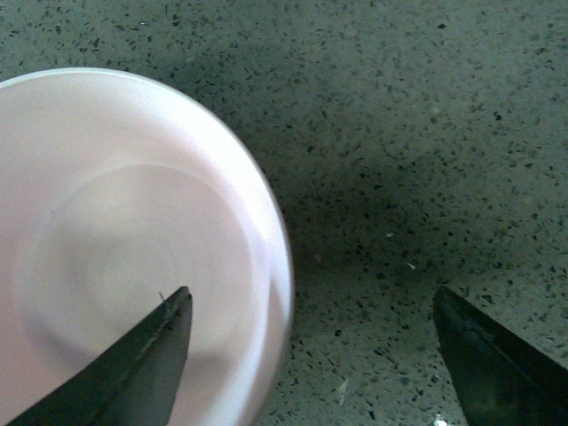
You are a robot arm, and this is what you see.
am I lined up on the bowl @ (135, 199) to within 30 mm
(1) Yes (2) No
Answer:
(2)
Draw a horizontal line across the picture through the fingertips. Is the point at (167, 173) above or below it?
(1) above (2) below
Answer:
(1)
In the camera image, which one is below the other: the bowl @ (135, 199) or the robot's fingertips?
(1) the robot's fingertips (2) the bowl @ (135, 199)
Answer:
(1)
